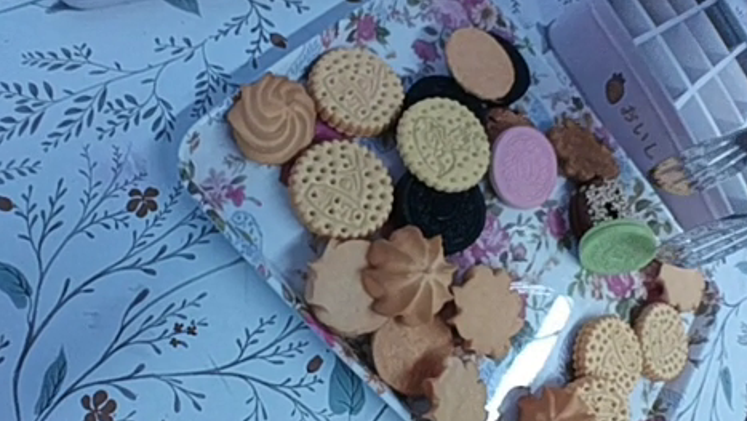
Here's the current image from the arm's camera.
To place the golden cookie at [443, 141] at the flower-shaped cookie at [407, 280], would a person move it down or up in the picture?
down
To get to the floral tray at [403, 24], what vertical direction in the photo does the flower-shaped cookie at [407, 280] need to move in?
up
Hey, quick question: would the flower-shaped cookie at [407, 280] be narrow enough for the gripper if the fingers open to 7 cm? Reply YES or NO.
YES
